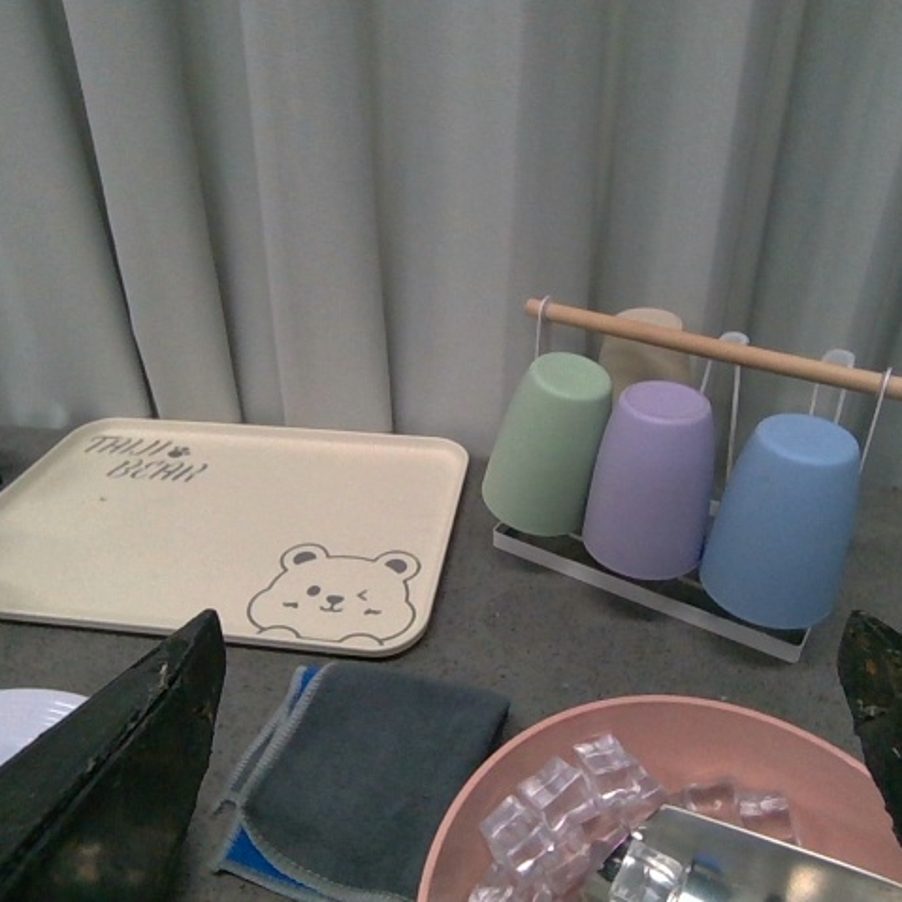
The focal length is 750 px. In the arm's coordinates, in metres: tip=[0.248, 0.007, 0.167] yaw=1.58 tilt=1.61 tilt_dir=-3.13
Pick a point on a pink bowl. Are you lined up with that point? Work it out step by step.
Pink bowl: pixel (686, 739)
Where the gripper would land if lowered straight down: below the picture
Error right in the picture ≈ 0.086 m
Error up in the picture ≈ 0.154 m
Picture right, in the arm's axes = (cos(yaw), sin(yaw)) = (cos(1.58), sin(1.58)) = (-0.009, 1.000)
Picture up, in the arm's axes = (-sin(yaw), cos(yaw)) = (-1.000, -0.009)
Move = error right × picture right + error up × picture up = 0.086 × (-0.009, 1.000) + 0.154 × (-1.000, -0.009) = (-0.155, 0.085) m
Target = tip + move = (0.248, 0.007) + (-0.155, 0.085) = (0.093, 0.092) m
Distance to move = √((-0.155)² + 0.085²) = 0.177 m
Lined up (within 0.02 m)? 0.177 ≥ 0.02, so no
